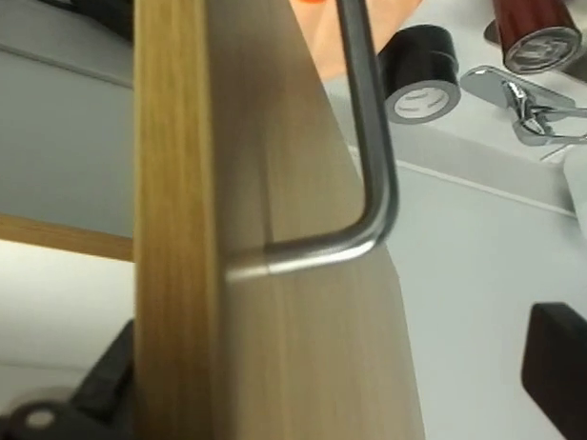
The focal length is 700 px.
What is the distance between the camera and point x=473, y=110?
a: 79.4 centimetres
b: 127.4 centimetres
b
Of point x=1, y=63 and point x=551, y=401, which is a longer way from the camera?
a: point x=551, y=401
b: point x=1, y=63
b
How far into the scene is point x=543, y=84, counting from the camera?
a: 392.7 centimetres
b: 125.3 centimetres
c: 268.4 centimetres
d: 183.4 centimetres
b
Please tell me the depth of point x=539, y=342 as seen from the camera.
a: 9.0 centimetres
b: 28.6 centimetres
c: 16.0 centimetres
c
I want to know how far point x=74, y=408 is from the camera.
a: 10.9 centimetres
b: 16.5 centimetres
c: 4.7 centimetres
d: 7.2 centimetres
a
